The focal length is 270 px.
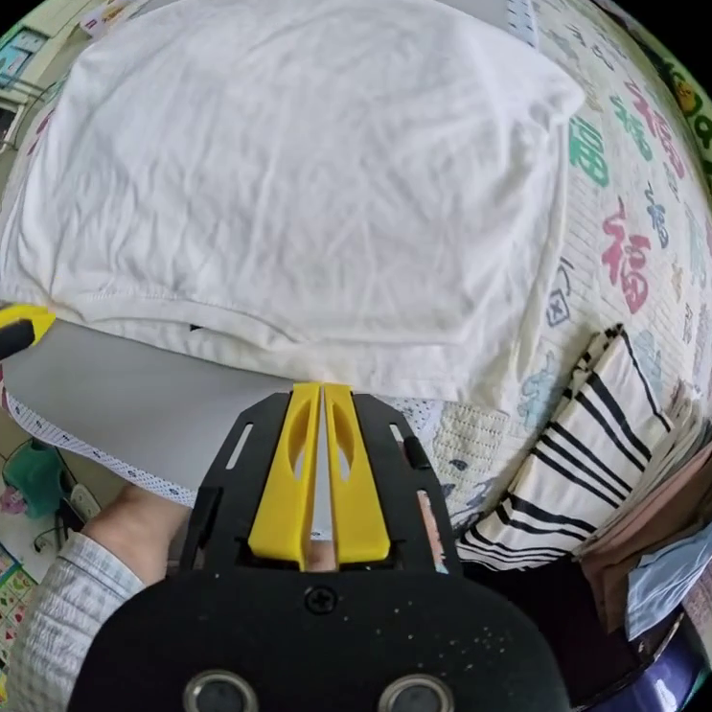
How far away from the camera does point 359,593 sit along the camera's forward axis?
4.0cm

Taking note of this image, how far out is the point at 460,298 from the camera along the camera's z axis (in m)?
0.171

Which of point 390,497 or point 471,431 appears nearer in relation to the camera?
point 390,497

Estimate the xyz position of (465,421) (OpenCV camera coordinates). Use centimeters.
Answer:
(9.4, 5.2, 21.6)

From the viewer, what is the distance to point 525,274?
189 mm

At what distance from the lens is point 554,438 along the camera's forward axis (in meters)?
0.212

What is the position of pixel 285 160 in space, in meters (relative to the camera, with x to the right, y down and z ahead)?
(-0.039, -0.121, 0.140)

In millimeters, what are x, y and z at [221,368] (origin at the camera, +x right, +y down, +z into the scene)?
(-94, 7, 174)

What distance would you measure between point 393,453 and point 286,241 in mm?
133

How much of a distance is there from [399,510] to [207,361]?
16.3 centimetres

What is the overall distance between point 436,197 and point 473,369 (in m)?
0.124

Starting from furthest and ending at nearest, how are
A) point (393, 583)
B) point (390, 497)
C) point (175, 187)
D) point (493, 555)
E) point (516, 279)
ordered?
point (493, 555), point (516, 279), point (175, 187), point (390, 497), point (393, 583)

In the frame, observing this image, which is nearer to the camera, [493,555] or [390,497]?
[390,497]

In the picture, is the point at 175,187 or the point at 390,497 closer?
the point at 390,497

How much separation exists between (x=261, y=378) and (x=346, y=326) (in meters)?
0.069

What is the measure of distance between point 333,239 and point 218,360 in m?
0.108

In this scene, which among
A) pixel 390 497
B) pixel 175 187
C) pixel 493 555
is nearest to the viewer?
pixel 390 497

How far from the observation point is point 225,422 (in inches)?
7.22

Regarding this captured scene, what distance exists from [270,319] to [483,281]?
14.2cm

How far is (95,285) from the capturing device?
5.48 inches

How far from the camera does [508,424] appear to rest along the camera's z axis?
0.216m

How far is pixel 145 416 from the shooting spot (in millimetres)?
173

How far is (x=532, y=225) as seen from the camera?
18.5cm
